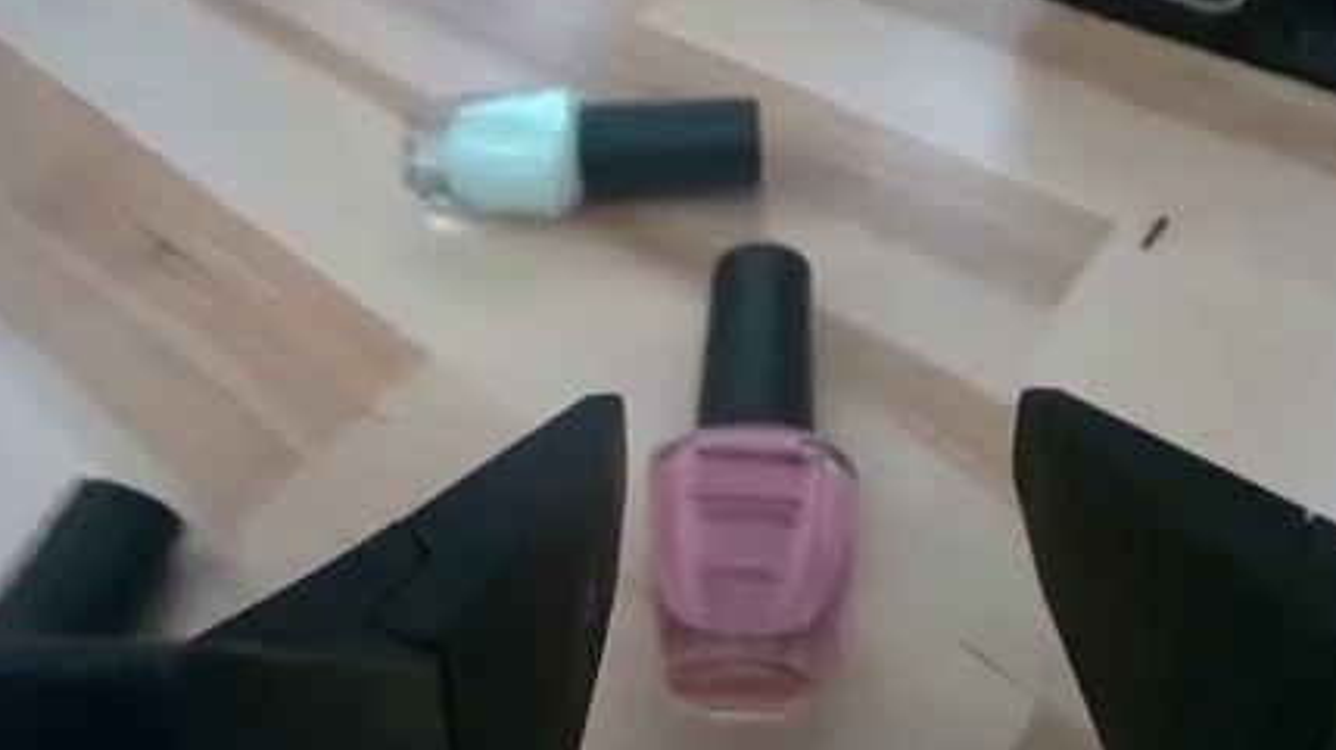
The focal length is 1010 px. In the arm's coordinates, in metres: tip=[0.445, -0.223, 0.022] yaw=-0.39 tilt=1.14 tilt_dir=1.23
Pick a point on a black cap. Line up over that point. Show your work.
Black cap: at (758, 306)
Spot straight below the gripper: (839, 491)
Offset right in the picture ≈ -0.010 m
Offset up in the picture ≈ 0.032 m
Picture right, in the arm's axes = (cos(yaw), sin(yaw)) = (cos(-0.39), sin(-0.39)) = (0.925, -0.380)
Picture up, in the arm's axes = (-sin(yaw), cos(yaw)) = (0.380, 0.925)
Move = offset right × picture right + offset up × picture up = -0.010 × (0.925, -0.380) + 0.032 × (0.380, 0.925) = (0.003, 0.033) m
Goal = tip + move = (0.445, -0.223) + (0.003, 0.033) = (0.448, -0.190) m
Distance to move = √(0.003² + 0.033²) = 0.033 m
Lined up before moving (within 0.02 m)? 0.033 ≥ 0.02, so no
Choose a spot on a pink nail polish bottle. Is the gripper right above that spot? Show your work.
Pink nail polish bottle: at (752, 480)
Spot straight below the gripper: (839, 491)
Offset right in the picture ≈ -0.010 m
Offset up in the picture ≈ 0.001 m
Picture right, in the arm's axes = (cos(yaw), sin(yaw)) = (cos(-0.39), sin(-0.39)) = (0.925, -0.380)
Picture up, in the arm's axes = (-sin(yaw), cos(yaw)) = (0.380, 0.925)
Move = offset right × picture right + offset up × picture up = -0.010 × (0.925, -0.380) + 0.001 × (0.380, 0.925) = (-0.009, 0.005) m
Goal = tip + move = (0.445, -0.223) + (-0.009, 0.005) = (0.436, -0.218) m
Distance to move = √((-0.009)² + 0.005²) = 0.010 m
Lined up (within 0.02 m)? 0.010 < 0.02, so yes
